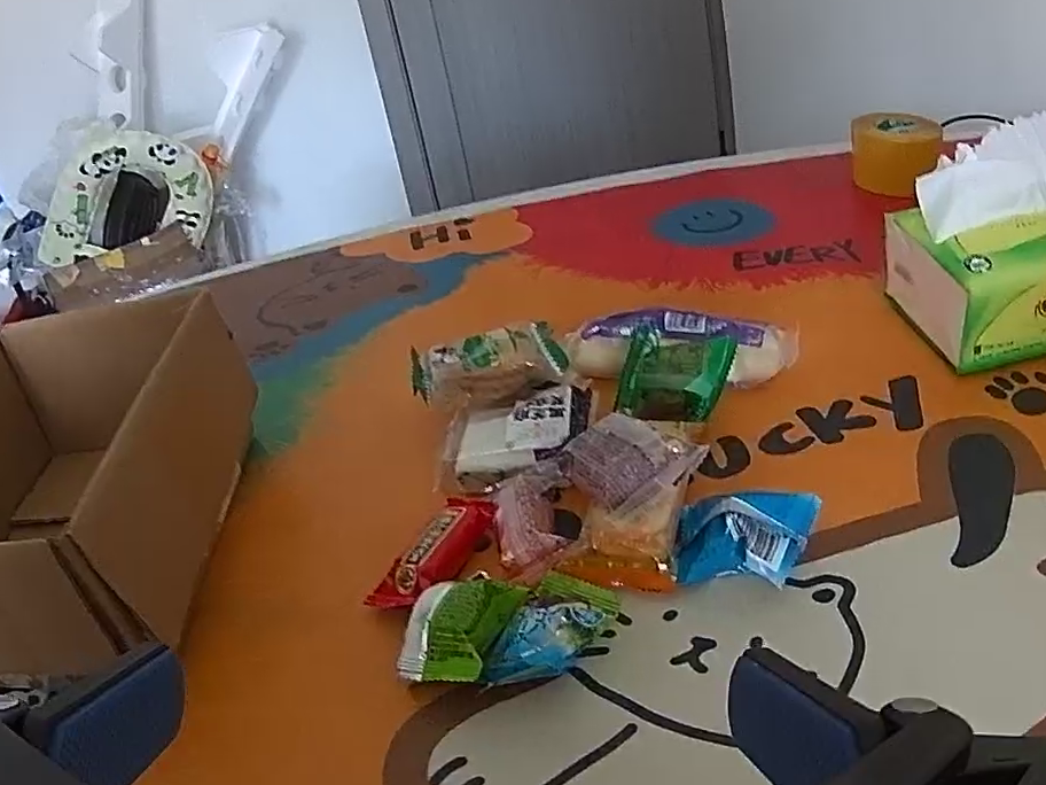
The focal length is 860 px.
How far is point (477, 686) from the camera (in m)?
0.331
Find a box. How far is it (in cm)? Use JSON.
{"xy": [54, 428], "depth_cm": 51.5}
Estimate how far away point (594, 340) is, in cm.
45.9
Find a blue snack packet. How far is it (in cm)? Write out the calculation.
Location: (742, 531)
Edge pixels: (747, 574), (748, 492)
Size in pixels = √((748 − 747)² + (574 − 492)²) = 82 px
Physical size ≈ 3.3 cm
Distance = focal length × physical size ÷ size in pixels = 860 × 3.3 ÷ 82 = 34.6 cm
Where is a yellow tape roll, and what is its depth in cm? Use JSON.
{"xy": [895, 148], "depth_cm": 58.5}
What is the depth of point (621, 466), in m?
0.350
